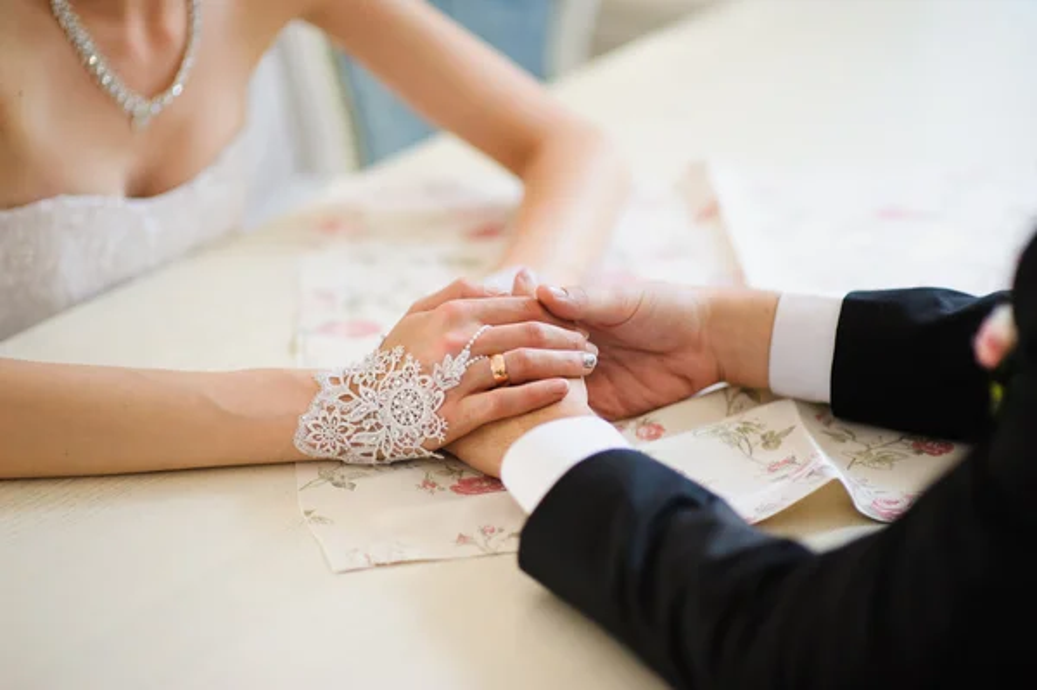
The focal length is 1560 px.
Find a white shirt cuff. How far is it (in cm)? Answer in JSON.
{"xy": [553, 455], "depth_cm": 86.3}
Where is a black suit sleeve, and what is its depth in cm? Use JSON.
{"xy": [913, 362], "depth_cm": 92.4}
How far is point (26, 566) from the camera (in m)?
0.889
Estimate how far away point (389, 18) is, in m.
1.262
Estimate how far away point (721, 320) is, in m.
0.995
